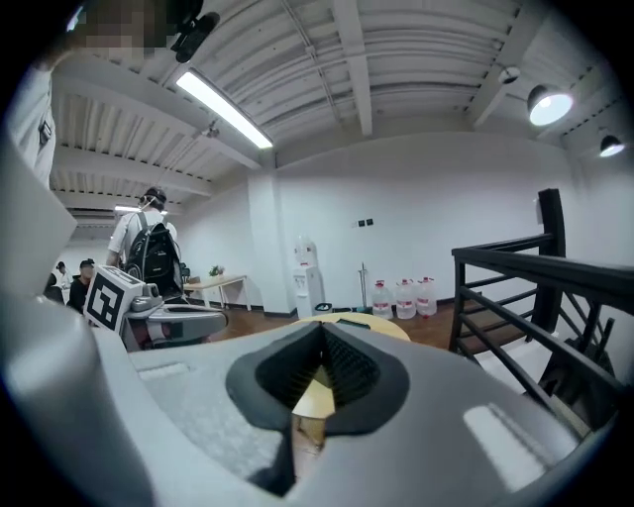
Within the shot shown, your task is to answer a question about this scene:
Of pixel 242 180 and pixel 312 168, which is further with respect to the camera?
pixel 242 180

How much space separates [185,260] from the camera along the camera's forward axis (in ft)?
10.594

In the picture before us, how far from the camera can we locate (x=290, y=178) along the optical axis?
7.232ft

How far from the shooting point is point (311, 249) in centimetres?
208.8

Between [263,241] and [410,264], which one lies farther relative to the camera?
[263,241]

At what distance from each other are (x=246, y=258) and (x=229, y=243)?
53.1cm

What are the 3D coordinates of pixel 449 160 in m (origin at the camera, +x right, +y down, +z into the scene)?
(1.794, -1.246, 1.524)

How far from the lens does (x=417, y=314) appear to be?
167.6 centimetres

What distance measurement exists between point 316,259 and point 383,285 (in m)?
1.009

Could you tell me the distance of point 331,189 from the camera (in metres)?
2.058

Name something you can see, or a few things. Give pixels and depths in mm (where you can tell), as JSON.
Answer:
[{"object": "table", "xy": [374, 324], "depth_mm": 622}, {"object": "backpack", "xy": [150, 252]}]

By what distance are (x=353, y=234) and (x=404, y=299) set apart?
3.615 ft

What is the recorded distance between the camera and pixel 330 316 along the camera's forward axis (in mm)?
777

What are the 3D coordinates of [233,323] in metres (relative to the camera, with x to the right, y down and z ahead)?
(-1.476, 1.238, 2.123)

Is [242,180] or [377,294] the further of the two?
[242,180]

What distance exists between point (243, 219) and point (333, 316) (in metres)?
2.470

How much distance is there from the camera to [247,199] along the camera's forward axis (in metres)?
2.458

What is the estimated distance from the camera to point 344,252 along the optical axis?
2.079 meters
